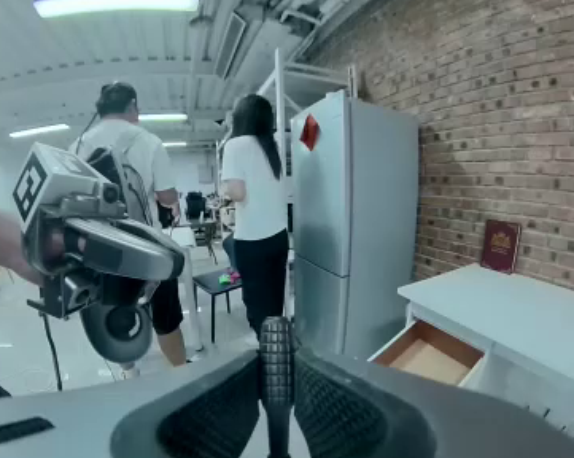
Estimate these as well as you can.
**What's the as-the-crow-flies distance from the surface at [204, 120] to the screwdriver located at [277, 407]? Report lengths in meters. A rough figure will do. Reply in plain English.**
Measured point to point, the surface at [204, 120] and the screwdriver located at [277, 407] are 4.7 m apart.

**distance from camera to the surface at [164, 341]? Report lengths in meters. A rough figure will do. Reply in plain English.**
The photo places the surface at [164, 341] at a depth of 1.1 m.

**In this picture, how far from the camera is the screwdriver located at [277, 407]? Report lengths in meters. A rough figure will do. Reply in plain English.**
The camera is separated from the screwdriver located at [277, 407] by 0.1 m.

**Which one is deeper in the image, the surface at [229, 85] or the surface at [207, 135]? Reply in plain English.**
Depth comparison of the surface at [207, 135] and the surface at [229, 85]: the farther is the surface at [207, 135].

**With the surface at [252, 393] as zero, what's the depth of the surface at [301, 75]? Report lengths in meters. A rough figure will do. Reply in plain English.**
Relative to the surface at [252, 393], the surface at [301, 75] is further back by 1.3 m.

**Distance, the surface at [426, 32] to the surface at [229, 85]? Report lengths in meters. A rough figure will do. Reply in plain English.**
The surface at [426, 32] and the surface at [229, 85] sit about 3.1 m from each other.

